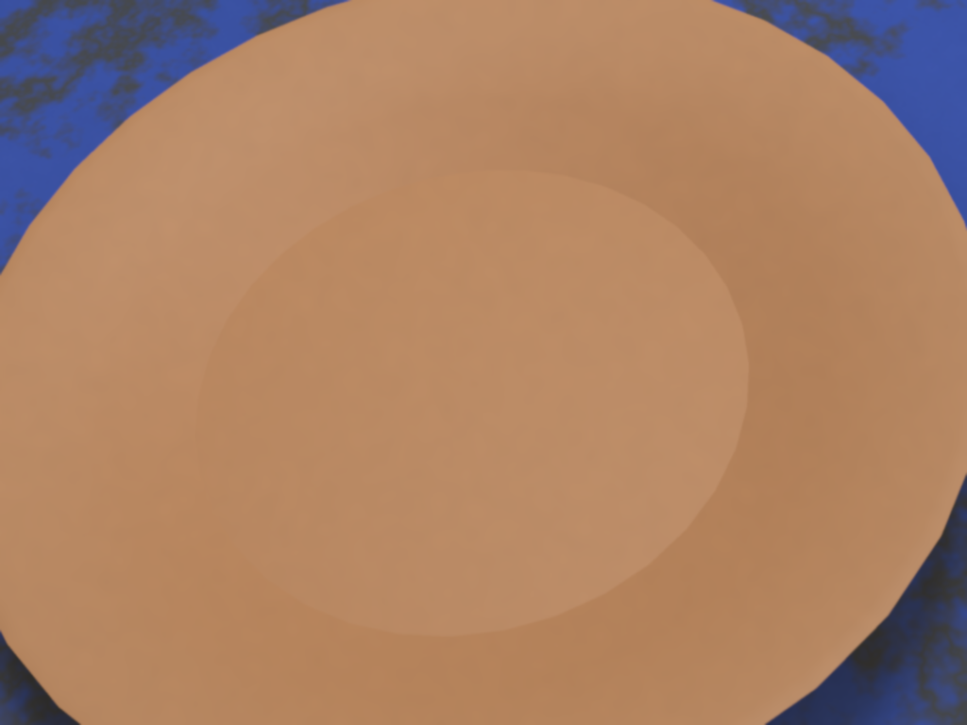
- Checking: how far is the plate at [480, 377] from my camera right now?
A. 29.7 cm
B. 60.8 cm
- A
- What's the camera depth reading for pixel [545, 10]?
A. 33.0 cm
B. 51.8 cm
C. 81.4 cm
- A
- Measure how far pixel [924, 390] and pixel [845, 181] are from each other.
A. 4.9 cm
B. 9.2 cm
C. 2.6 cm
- A
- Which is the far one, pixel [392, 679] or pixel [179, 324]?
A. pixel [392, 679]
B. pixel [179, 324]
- B
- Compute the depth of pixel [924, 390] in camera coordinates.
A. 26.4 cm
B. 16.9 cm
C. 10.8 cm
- A
